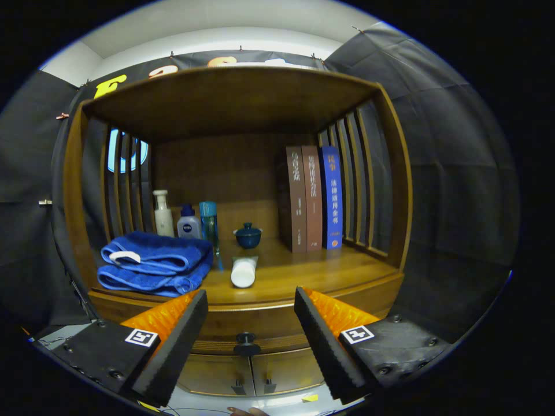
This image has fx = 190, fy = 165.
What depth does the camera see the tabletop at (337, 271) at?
12 in
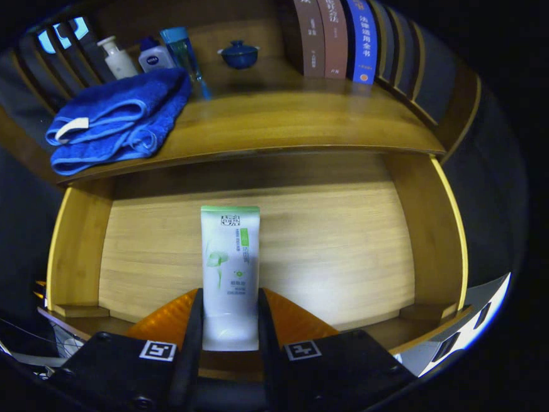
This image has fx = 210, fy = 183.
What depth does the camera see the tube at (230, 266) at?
5 in
